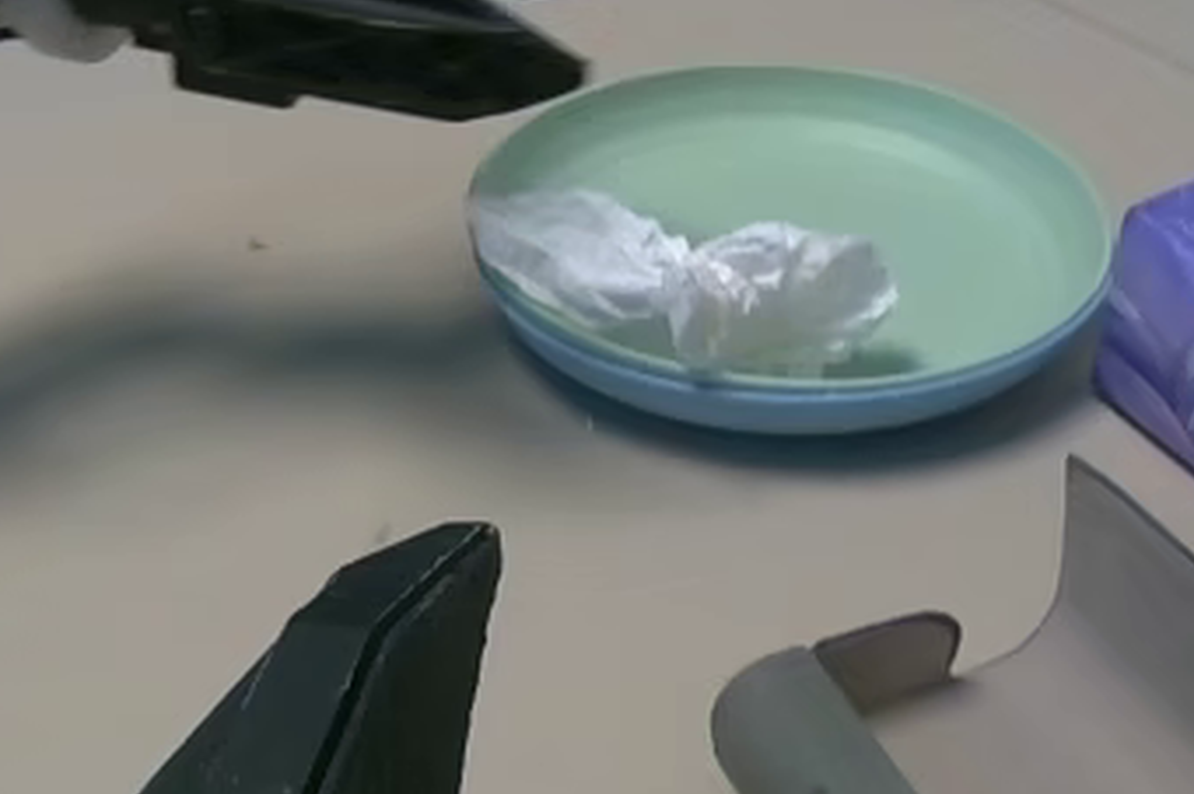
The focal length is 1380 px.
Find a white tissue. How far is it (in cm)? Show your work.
Location: (768, 299)
Edge pixels: (477, 251), (885, 319)
Size in pixels = sqrt((885 - 477)^2 + (319 - 251)^2) = 414 px
True size: about 10.8 cm
Distance from the camera = focal length * true size / size in pixels = 1380 * 10.8 / 414 = 36.0 cm
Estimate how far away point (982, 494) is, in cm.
34.3
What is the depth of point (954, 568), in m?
0.32
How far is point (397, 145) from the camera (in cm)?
50.3
